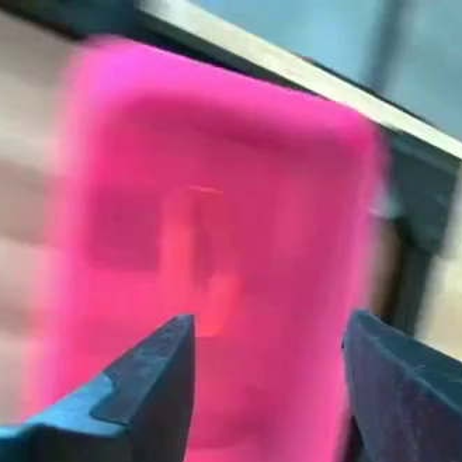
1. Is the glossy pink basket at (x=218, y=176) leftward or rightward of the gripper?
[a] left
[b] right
[a]
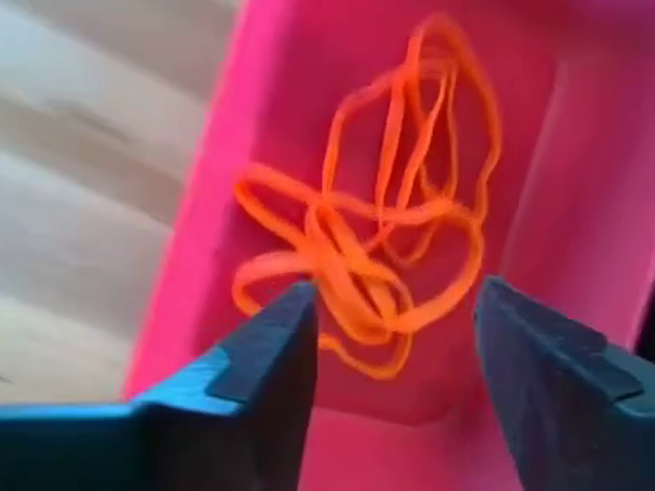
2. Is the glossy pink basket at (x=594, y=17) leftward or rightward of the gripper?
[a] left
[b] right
[b]
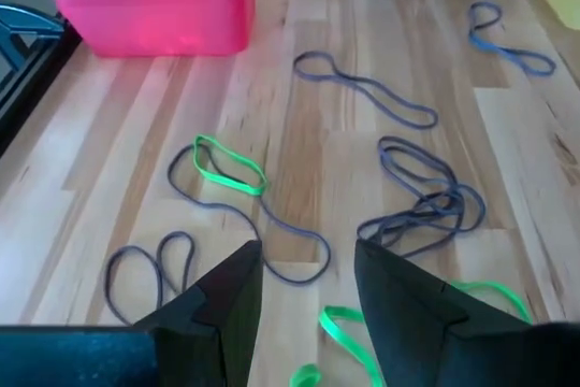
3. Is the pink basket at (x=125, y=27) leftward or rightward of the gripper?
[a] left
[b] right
[a]
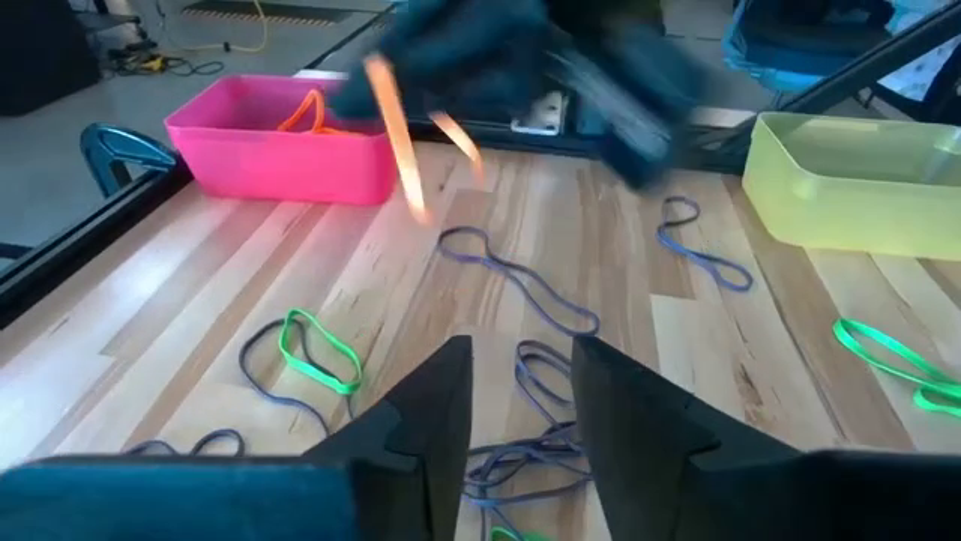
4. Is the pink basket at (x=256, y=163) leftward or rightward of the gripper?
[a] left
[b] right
[a]
